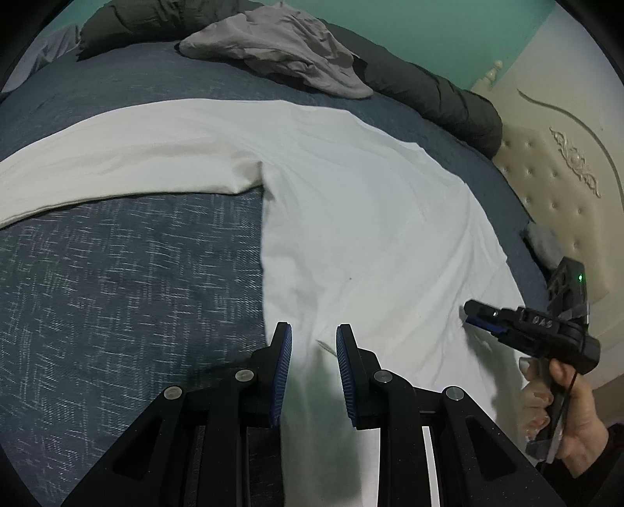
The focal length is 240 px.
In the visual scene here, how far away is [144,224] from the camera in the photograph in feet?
0.466

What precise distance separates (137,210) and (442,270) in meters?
0.309

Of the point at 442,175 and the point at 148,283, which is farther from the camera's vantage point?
the point at 442,175

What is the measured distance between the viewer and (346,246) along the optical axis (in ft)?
0.686

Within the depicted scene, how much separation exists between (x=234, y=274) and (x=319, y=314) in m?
0.067

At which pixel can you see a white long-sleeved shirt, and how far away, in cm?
[351,218], 22.9 cm

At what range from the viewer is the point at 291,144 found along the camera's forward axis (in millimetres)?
251

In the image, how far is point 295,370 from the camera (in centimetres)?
14.0

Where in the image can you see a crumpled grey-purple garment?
[281, 51]

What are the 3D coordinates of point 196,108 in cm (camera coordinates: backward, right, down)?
(-21.8, -13.9, -18.8)

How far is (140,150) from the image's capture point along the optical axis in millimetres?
158

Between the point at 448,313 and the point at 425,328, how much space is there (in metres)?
0.046

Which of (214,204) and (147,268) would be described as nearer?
(147,268)

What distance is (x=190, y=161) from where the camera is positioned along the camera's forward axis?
177 mm

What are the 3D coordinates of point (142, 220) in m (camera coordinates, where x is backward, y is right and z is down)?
(-0.142, -0.124, -0.033)

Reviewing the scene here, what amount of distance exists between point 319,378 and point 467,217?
39.3 centimetres

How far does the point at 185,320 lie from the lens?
0.132 metres

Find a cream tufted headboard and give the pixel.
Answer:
(554, 187)

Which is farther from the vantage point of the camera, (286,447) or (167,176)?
(167,176)

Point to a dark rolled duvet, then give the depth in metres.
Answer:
(449, 98), 0.674 metres

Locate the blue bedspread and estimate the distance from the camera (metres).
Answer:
(117, 293), 0.116 metres

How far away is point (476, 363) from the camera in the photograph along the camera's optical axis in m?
0.208
